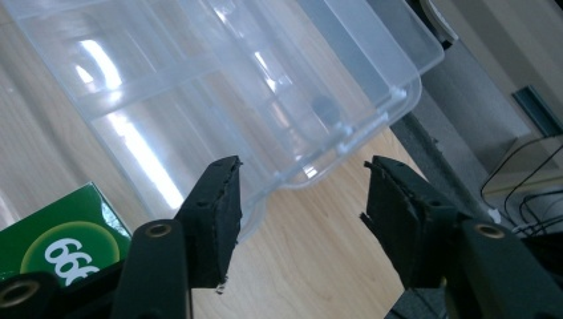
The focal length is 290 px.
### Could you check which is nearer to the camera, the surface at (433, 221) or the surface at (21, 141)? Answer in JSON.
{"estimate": "surface at (433, 221)"}

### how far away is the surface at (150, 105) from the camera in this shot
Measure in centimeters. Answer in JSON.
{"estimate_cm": 32.0}

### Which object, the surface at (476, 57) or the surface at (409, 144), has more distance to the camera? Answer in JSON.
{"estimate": "surface at (409, 144)"}

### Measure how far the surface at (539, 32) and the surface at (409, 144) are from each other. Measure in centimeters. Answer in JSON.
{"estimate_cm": 57.7}

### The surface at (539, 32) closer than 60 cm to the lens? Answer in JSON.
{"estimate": false}

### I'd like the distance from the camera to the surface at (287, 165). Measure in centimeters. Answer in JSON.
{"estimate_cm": 34.9}

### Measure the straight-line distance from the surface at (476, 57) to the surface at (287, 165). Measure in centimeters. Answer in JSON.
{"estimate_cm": 118.2}

